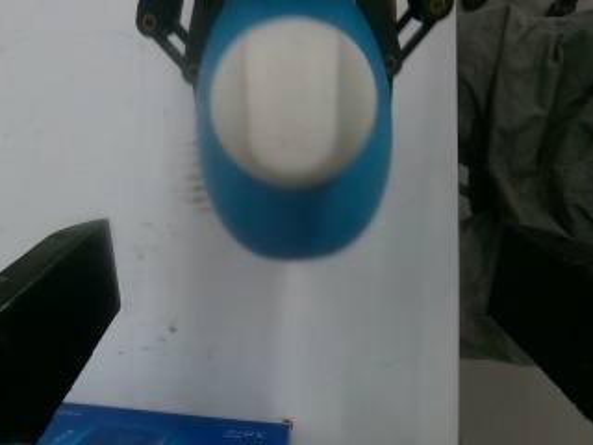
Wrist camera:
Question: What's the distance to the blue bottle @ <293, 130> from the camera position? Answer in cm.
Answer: around 8.3 cm

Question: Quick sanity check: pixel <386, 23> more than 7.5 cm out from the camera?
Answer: yes

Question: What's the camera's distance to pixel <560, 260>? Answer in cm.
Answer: around 7.7 cm

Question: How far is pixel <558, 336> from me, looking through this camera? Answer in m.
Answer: around 0.079 m

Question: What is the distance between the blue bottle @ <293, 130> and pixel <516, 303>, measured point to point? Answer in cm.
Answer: around 6.0 cm

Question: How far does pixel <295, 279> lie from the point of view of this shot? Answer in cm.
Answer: around 37.0 cm

